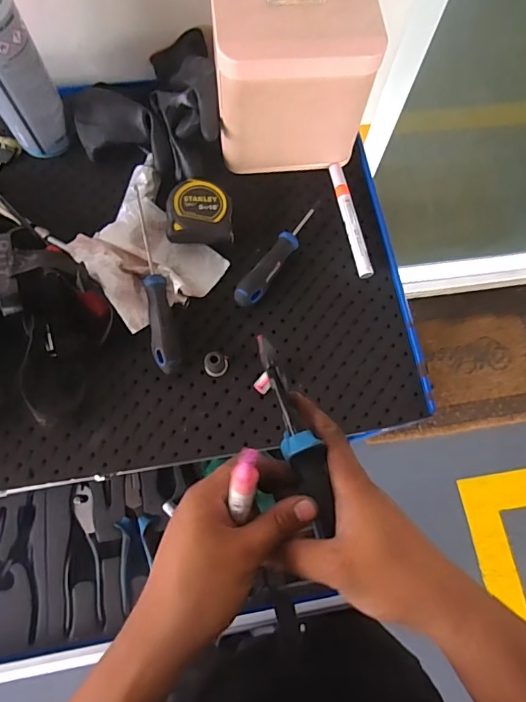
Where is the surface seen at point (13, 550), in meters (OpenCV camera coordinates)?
(-0.336, 0.268, 0.623)

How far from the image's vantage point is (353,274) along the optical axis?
0.498m

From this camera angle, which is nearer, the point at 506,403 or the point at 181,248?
the point at 181,248

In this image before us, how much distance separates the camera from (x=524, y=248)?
152.3 cm

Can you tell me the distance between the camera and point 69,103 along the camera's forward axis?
1.608ft

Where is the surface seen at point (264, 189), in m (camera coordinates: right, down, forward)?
(0.001, -0.191, 0.523)

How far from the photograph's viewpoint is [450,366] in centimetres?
141.3

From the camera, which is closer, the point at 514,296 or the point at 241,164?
the point at 241,164

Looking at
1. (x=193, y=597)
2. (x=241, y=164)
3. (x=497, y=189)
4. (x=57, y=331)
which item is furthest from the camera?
(x=497, y=189)

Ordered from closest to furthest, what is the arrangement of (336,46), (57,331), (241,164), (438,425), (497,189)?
(336,46)
(57,331)
(241,164)
(438,425)
(497,189)

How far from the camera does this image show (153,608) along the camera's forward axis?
27.7 centimetres

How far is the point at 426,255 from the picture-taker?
5.028ft

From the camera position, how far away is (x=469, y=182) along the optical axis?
151.0cm

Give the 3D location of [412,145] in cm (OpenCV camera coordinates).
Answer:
(48.7, -66.9, 144.1)

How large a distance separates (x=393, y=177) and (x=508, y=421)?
0.855 meters

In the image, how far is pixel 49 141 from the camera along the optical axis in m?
0.498

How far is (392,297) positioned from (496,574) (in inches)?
44.54

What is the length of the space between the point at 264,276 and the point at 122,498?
1.278ft

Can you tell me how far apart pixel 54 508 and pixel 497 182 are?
162.1 centimetres

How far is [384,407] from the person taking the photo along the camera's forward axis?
0.461 metres

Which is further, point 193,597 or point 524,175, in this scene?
point 524,175

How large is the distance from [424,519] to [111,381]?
115.6cm

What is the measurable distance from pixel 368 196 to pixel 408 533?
0.377m
